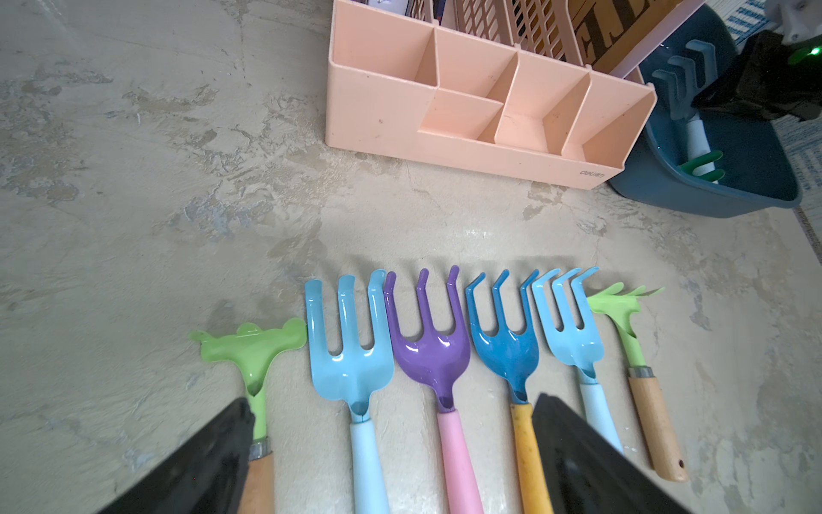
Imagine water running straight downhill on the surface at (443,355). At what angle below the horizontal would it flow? 7°.
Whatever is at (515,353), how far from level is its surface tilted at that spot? 5°.
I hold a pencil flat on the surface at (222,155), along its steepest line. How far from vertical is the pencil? 90°.
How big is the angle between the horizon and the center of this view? 65°.
